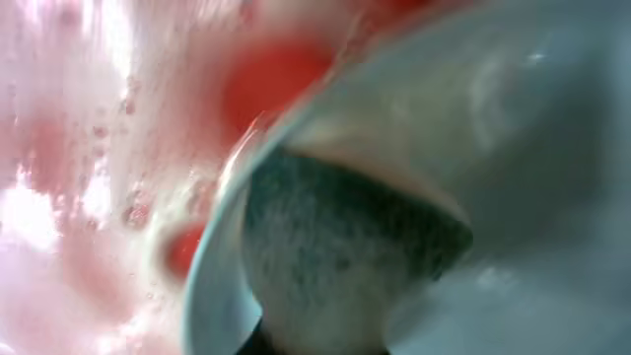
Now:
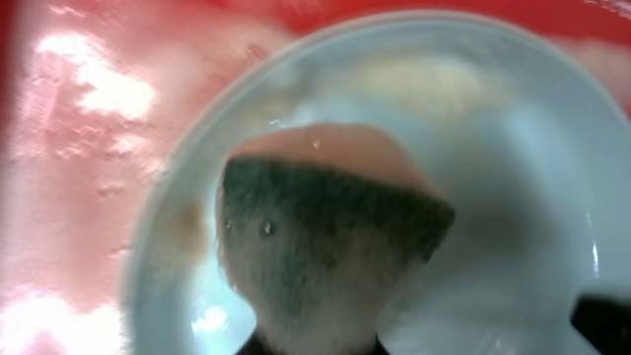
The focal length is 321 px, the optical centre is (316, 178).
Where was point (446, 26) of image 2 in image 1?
out of view
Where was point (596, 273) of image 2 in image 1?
out of view
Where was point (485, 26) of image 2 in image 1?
out of view
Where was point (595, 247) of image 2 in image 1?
out of view
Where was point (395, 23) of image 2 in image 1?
out of view
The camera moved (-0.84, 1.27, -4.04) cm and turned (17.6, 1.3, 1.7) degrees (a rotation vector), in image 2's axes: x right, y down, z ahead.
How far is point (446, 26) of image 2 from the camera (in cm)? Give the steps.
In image 1: out of view, so can't triangulate
Estimated depth ≈ 11.4 cm
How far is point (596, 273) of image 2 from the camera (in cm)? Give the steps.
In image 1: out of view, so can't triangulate
Estimated depth ≈ 13.2 cm
